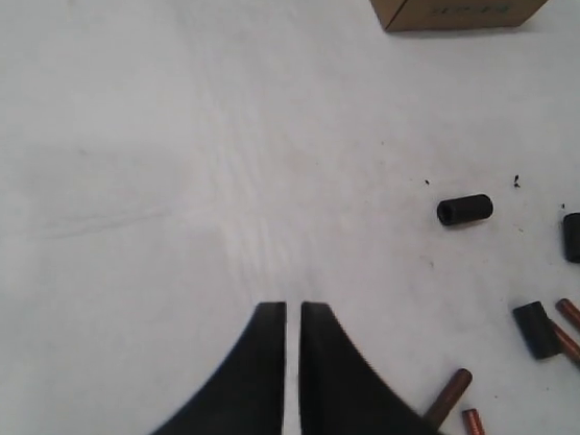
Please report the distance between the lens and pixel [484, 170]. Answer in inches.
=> 15.0 inches
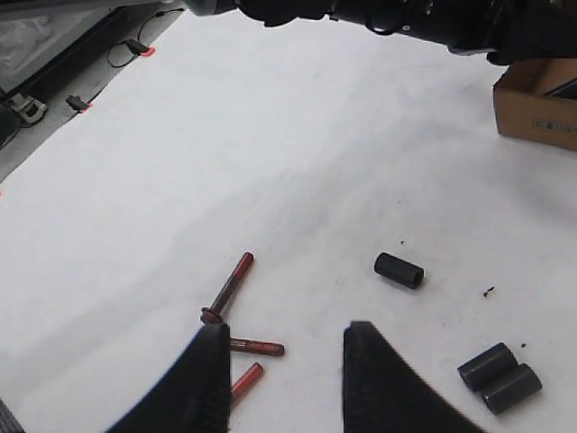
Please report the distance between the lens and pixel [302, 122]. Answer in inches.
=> 22.7 inches
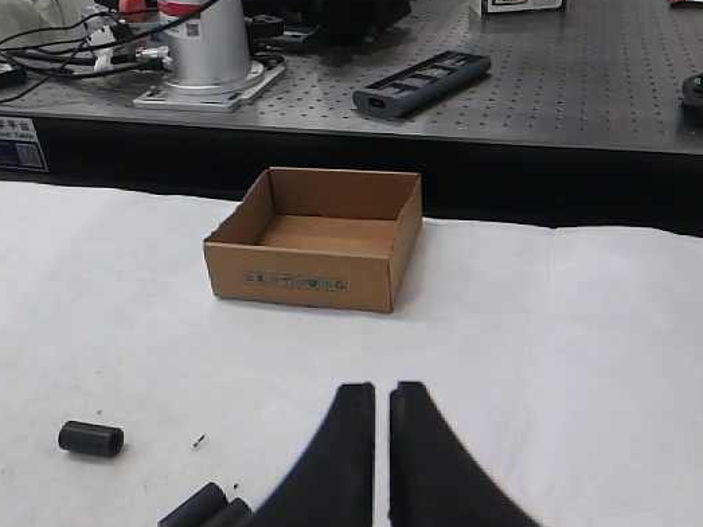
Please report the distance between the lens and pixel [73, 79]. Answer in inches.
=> 34.4 inches
